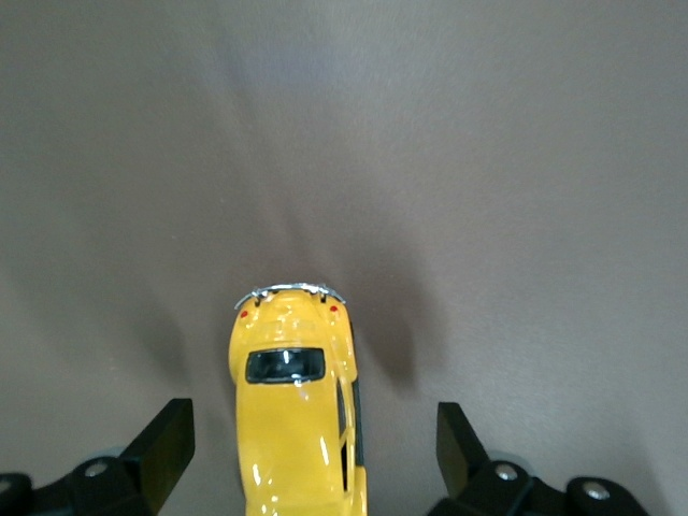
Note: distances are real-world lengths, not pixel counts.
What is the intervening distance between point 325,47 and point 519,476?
151 millimetres

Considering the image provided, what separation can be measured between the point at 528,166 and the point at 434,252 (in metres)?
0.048

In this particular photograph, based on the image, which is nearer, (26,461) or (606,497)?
(606,497)

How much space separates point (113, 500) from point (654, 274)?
0.195 m

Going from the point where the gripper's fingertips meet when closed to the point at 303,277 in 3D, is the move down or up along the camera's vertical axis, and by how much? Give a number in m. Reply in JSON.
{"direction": "up", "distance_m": 0.053}

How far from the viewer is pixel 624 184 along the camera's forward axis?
0.523 ft

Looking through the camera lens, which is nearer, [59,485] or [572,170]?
[59,485]

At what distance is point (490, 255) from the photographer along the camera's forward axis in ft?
0.535

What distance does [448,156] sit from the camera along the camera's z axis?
15.8cm

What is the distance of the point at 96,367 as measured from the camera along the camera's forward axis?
170mm

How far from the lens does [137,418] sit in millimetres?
173

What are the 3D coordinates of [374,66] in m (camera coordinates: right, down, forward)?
(0.010, -0.072, 0.154)

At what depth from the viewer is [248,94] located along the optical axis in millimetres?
156

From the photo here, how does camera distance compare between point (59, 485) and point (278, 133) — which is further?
point (278, 133)

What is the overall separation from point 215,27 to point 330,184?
72 mm

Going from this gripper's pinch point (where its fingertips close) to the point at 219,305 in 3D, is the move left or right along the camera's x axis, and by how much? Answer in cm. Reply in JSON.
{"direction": "left", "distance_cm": 4.0}

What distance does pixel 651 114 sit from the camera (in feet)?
0.511

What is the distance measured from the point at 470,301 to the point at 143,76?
0.500ft

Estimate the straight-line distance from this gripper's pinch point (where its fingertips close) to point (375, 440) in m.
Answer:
0.029

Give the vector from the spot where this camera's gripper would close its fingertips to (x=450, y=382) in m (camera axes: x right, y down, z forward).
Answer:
(0.053, -0.010, 0.006)

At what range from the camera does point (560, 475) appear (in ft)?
0.573

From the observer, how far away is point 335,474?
0.441ft

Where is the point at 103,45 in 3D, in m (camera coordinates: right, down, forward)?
(-0.091, -0.080, 0.154)

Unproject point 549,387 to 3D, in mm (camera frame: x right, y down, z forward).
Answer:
(83, 53, 170)

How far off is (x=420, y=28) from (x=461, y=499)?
0.152 metres
